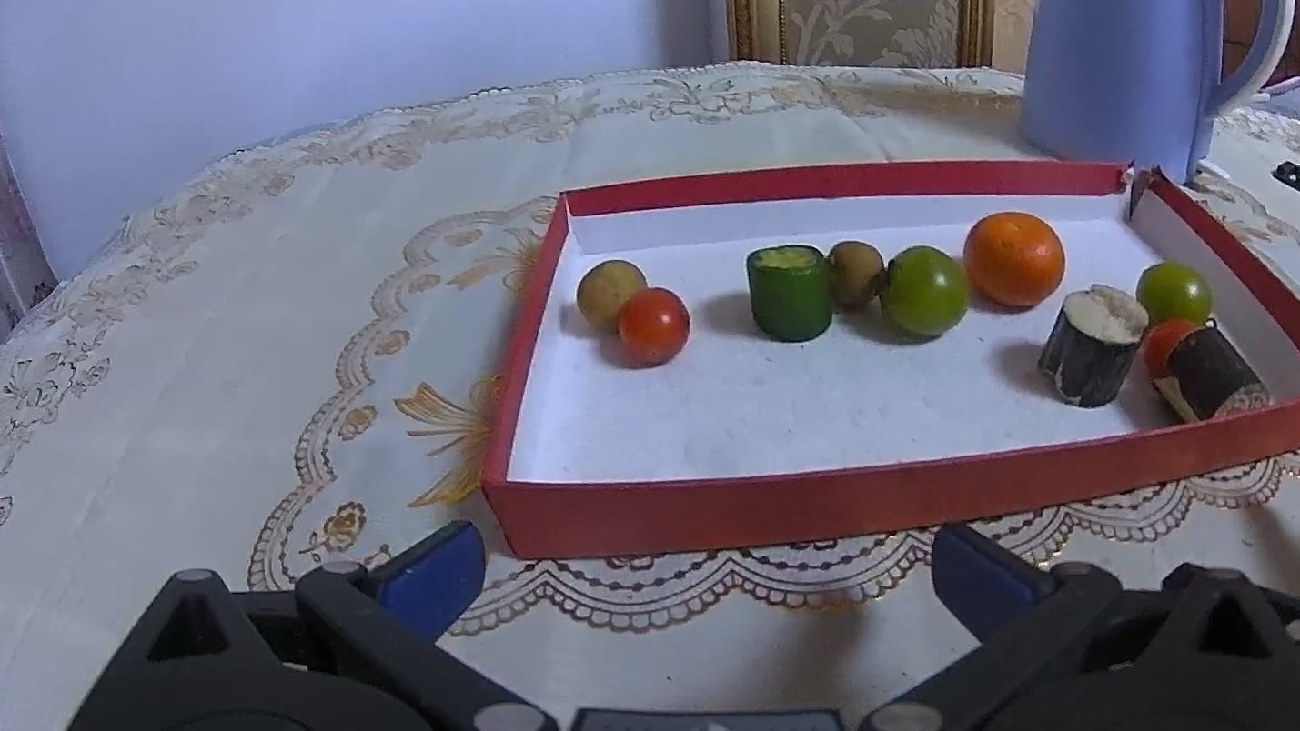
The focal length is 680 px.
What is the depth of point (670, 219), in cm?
31.7
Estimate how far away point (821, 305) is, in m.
0.249
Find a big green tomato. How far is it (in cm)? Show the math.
Pixel: (927, 294)
Edge pixels: (916, 336), (935, 249)
Size in the image = √((935 - 916)² + (336 - 249)²) = 89 px
Actual size ≈ 3.4 cm
Depth = focal length × actual size / size in the image = 680 × 3.4 / 89 = 26.0 cm
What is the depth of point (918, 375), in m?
0.238
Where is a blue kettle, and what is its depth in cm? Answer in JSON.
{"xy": [1124, 60], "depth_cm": 34.8}
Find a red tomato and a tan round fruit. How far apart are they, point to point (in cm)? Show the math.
Red tomato: at (654, 323), depth ≈ 24.2 cm
Tan round fruit: at (614, 281), depth ≈ 25.6 cm
Offset in the image plane ≈ 2.4 cm
Depth offset = 25.6 - 24.2 = 1.4 cm
Distance = √(offset in the image plane² + depth offset²) = √(2.4² + 1.4²) = 2.8 cm
